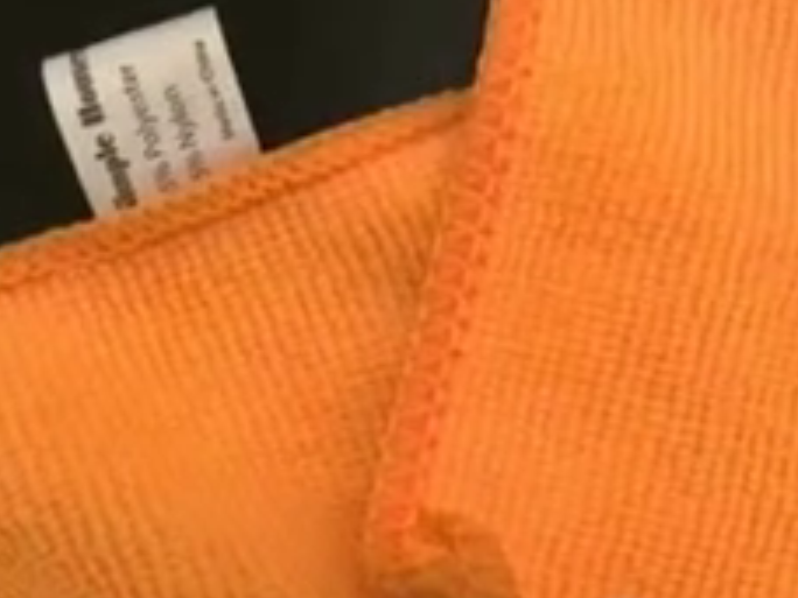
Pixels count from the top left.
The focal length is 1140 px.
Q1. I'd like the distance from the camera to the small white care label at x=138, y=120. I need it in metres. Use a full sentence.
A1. In this image, the depth of the small white care label at x=138, y=120 is roughly 0.130 m.

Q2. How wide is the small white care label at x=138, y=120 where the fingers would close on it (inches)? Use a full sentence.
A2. From the image, the width of the small white care label at x=138, y=120 is estimated at 0.8 in.

